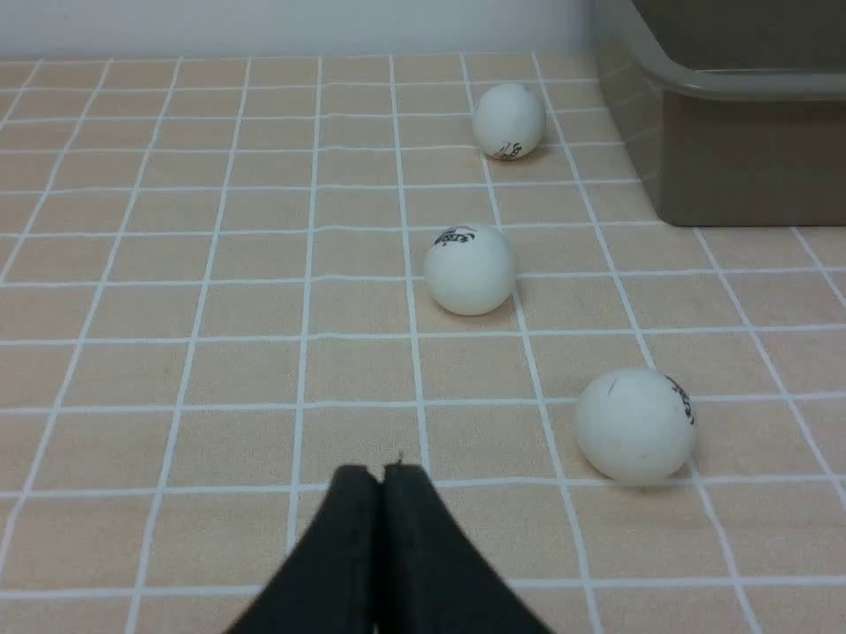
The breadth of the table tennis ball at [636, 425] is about 0.039 m.
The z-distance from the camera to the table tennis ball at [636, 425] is 0.264 m.
